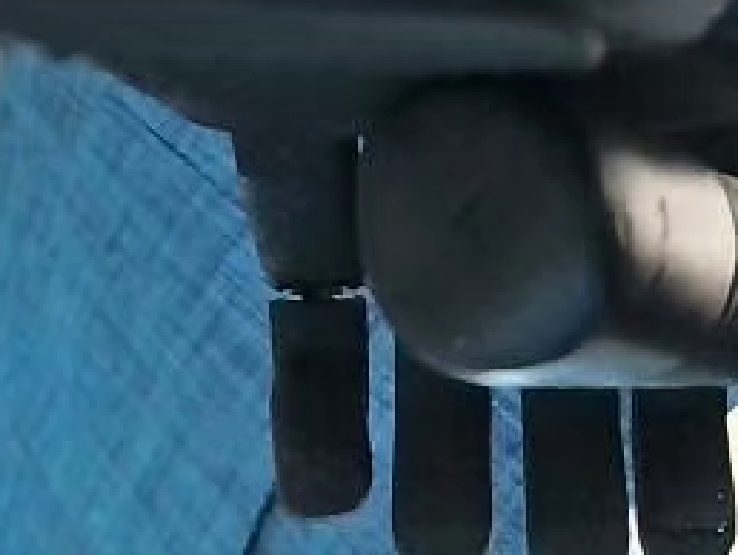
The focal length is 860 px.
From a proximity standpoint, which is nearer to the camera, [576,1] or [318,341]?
[576,1]

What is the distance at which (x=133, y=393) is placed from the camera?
0.371 meters

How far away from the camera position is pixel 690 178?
0.083 meters

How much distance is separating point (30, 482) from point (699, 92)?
41.0 centimetres

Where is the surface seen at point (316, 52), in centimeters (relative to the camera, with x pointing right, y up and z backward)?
(-0.3, 1.6, -6.8)

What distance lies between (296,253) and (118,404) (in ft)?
0.894

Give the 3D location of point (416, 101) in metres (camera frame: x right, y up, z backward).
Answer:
(0.004, 0.015, -0.077)

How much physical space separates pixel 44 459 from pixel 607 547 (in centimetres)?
35.6

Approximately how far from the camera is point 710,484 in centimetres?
13.0

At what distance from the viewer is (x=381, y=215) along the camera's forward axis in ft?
0.275

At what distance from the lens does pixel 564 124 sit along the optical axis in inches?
2.81

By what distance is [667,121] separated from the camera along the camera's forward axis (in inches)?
3.09

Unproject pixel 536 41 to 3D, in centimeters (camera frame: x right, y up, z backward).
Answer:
(1.2, 1.6, -6.3)

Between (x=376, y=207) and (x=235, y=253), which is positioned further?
(x=235, y=253)

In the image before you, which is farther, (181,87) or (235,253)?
(235,253)

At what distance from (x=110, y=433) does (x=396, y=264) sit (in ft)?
1.060

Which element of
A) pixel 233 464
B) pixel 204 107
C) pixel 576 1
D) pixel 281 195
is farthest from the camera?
pixel 233 464

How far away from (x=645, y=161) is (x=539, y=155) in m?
0.011

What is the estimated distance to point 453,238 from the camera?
7.7 centimetres

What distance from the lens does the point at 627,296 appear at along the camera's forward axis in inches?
2.91

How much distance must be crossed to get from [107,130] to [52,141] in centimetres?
4.7

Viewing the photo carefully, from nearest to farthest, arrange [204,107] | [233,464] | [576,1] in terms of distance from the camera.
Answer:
1. [576,1]
2. [204,107]
3. [233,464]

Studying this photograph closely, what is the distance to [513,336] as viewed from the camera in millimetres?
75
